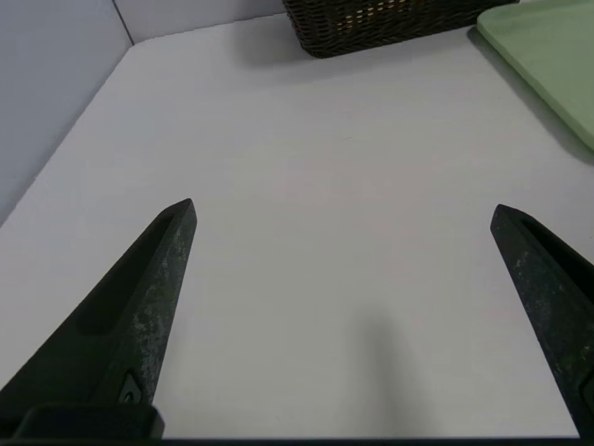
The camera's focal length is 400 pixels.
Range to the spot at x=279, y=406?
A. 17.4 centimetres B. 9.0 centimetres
A. 17.4 centimetres
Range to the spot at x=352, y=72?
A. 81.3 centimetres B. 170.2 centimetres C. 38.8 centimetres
C. 38.8 centimetres
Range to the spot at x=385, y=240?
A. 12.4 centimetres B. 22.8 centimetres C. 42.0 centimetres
B. 22.8 centimetres
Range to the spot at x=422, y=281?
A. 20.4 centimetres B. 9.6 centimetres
A. 20.4 centimetres
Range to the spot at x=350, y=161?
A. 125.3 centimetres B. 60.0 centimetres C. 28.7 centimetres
C. 28.7 centimetres
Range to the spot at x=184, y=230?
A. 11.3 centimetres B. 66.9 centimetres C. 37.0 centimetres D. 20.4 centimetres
A. 11.3 centimetres
